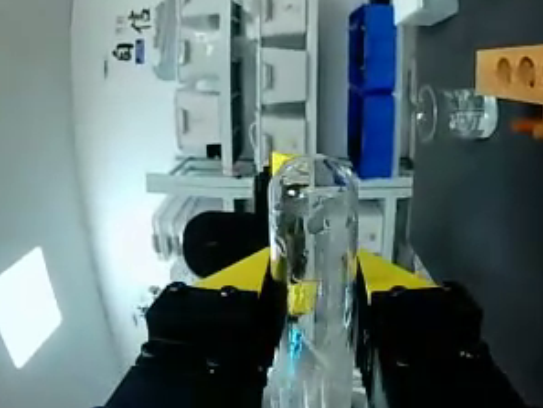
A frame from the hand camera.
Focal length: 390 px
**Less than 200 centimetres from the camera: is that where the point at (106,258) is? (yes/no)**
no

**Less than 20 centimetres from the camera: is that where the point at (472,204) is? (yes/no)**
no

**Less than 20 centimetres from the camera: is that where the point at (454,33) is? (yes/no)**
no

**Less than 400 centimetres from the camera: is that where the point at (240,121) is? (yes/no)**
yes

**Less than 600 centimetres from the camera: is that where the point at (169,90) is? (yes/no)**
yes

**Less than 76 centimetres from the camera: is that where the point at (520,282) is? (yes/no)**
yes

